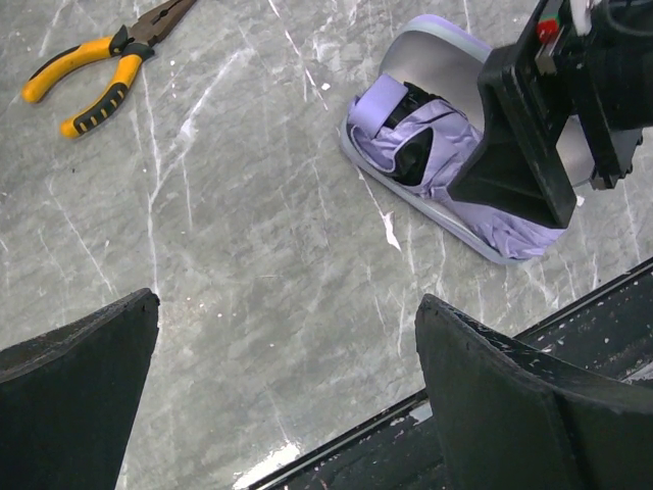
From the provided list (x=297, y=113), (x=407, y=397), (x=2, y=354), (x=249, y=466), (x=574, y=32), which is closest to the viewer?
(x=2, y=354)

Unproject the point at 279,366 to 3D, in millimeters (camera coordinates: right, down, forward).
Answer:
(-35, 90, 323)

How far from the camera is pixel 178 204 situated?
1.092 feet

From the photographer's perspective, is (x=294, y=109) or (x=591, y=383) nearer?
(x=591, y=383)

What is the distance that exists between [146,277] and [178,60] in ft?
0.59

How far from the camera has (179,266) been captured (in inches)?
12.75

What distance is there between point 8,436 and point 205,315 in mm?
253

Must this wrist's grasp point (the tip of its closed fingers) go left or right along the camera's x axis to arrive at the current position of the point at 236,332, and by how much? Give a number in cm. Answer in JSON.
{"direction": "left", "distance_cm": 5.3}

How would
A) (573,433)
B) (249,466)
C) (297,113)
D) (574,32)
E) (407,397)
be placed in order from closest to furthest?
(573,433), (574,32), (249,466), (407,397), (297,113)

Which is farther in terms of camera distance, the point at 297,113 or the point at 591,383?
the point at 297,113

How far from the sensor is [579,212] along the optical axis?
1.293ft

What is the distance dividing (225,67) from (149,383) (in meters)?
0.26

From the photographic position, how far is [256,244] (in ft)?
1.11

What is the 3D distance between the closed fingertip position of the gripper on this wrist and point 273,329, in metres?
0.19

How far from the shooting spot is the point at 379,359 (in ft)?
1.11

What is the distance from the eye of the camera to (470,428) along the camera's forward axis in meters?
0.10

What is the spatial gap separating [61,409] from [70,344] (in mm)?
13

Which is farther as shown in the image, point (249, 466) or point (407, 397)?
point (407, 397)

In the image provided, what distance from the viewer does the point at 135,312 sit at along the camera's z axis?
0.12 m

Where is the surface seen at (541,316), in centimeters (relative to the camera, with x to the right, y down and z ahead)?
(17.6, 5.9, 36.8)

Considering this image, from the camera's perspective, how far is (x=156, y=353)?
30.9 cm

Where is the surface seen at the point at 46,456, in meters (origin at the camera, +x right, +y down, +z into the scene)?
(-0.054, 0.041, 0.081)

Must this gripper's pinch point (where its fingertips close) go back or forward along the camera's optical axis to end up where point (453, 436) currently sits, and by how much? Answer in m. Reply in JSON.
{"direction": "back", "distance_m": 0.037}

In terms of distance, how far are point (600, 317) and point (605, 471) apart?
372 mm

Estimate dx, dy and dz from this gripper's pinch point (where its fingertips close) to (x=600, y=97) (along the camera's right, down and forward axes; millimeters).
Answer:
(129, -81, 42)

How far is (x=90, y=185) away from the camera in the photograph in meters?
0.32

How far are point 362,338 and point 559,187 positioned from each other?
6.93 inches
